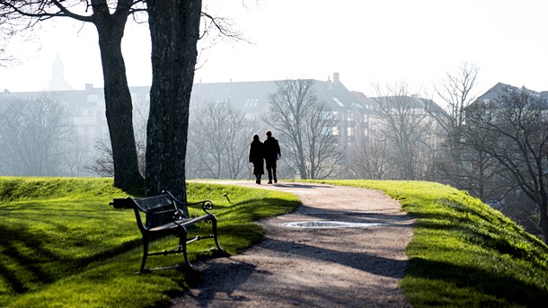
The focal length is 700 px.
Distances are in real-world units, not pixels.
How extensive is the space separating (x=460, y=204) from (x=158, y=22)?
10472 mm

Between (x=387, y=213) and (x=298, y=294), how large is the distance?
896 cm

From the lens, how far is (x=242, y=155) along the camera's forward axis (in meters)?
75.6

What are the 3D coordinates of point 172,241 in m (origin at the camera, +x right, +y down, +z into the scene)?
(-1.70, 1.47, 11.73)

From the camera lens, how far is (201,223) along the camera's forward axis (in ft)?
49.0

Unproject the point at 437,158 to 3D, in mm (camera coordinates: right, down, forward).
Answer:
(14418, 395, 61156)

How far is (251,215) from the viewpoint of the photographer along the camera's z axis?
49.5 feet

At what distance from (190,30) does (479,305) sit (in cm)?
886

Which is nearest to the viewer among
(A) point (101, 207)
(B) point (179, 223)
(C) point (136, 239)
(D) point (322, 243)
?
(B) point (179, 223)

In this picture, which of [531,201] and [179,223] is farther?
[531,201]

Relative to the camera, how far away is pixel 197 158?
259 ft

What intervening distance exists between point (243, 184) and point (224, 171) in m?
51.7

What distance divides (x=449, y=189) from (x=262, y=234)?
17572 mm

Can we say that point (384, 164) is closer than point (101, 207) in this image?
No

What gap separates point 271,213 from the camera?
15602 millimetres

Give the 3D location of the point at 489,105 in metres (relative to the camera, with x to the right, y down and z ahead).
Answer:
(15.83, -3.57, 51.16)

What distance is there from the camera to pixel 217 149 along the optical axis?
76.6m

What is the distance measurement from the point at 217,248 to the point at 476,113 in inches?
1683

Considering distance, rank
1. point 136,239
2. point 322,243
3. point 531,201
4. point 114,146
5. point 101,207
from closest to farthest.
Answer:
point 322,243, point 136,239, point 101,207, point 114,146, point 531,201

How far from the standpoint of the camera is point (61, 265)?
39.1 feet

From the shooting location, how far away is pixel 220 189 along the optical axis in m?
25.8

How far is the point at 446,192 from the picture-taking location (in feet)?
78.4

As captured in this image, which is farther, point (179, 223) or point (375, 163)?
point (375, 163)
